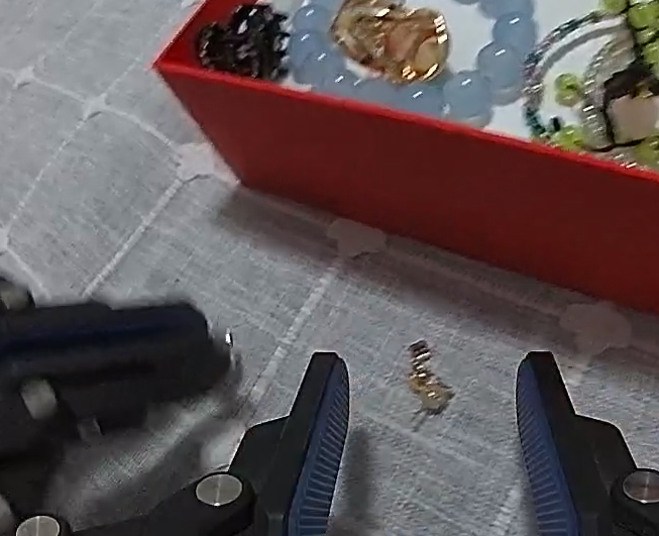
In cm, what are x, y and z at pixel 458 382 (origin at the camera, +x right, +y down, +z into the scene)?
(3.1, 2.8, 14.8)

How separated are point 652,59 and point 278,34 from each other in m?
0.099

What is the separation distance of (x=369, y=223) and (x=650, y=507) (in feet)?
0.397

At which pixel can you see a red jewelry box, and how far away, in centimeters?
(556, 218), 12.5 centimeters

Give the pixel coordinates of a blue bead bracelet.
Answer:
(414, 34)

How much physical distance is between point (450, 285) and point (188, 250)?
85mm

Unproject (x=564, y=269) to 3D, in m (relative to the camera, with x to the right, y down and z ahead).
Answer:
(0.056, 0.001, 0.141)

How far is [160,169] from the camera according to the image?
0.218 m

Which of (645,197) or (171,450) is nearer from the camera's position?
(645,197)

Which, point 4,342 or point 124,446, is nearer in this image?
point 4,342

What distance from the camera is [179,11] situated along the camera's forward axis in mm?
270

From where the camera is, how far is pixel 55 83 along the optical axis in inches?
10.91

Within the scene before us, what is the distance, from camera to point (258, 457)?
9.4 centimetres

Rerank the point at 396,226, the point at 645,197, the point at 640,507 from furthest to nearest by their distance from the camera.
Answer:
the point at 396,226 > the point at 645,197 > the point at 640,507

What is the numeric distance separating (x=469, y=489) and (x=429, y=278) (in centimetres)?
5.8

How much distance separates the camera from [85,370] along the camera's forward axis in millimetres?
123

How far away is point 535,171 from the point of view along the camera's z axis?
114 millimetres

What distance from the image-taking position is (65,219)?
0.222 meters

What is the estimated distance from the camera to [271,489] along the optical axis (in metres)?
0.086
